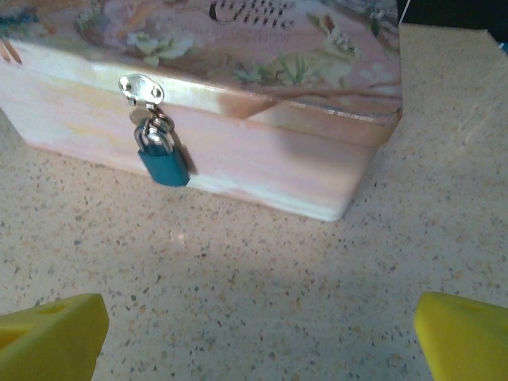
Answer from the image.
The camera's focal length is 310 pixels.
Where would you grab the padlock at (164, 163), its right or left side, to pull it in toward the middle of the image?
Right.
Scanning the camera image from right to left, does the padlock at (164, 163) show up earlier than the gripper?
No.
